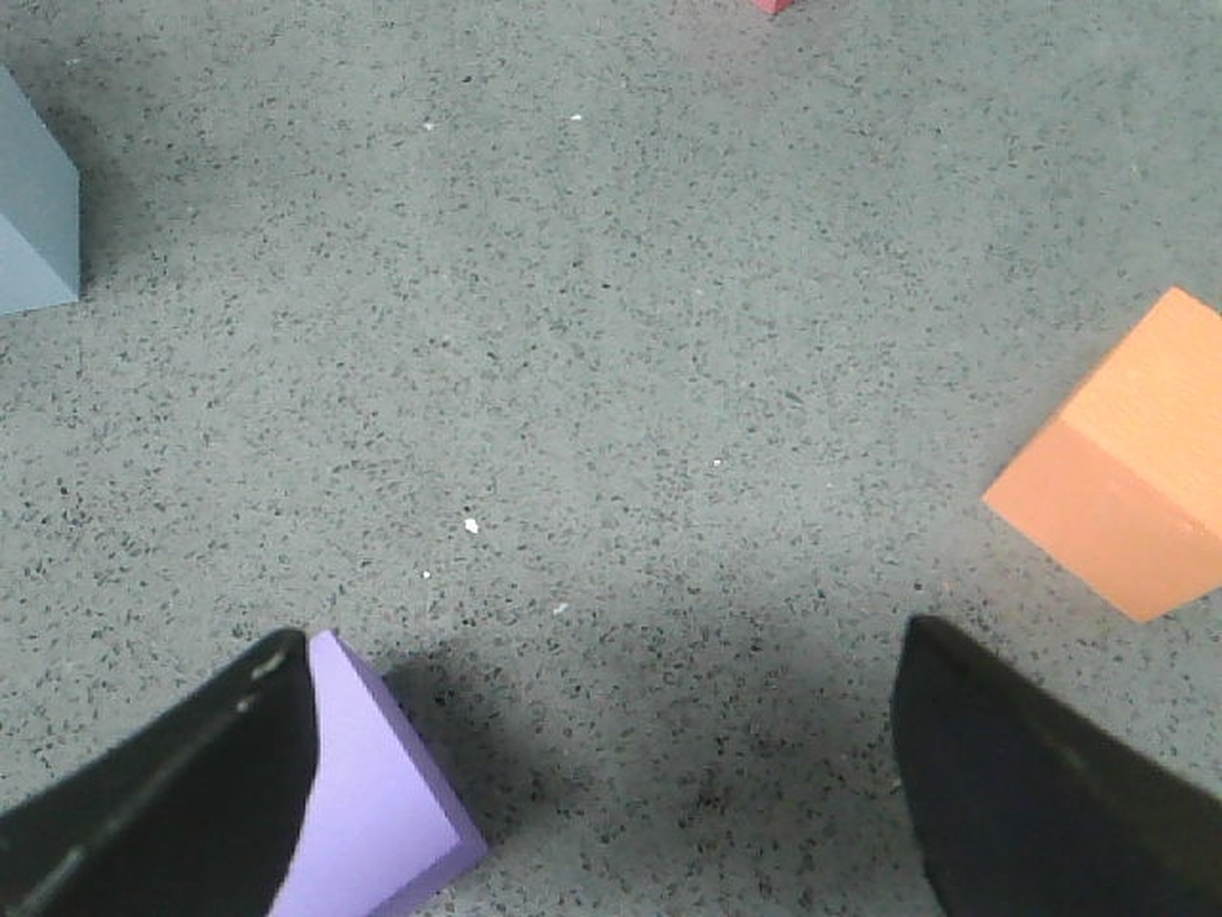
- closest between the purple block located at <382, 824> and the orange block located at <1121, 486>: the purple block
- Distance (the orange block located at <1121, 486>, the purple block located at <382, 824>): 21 cm
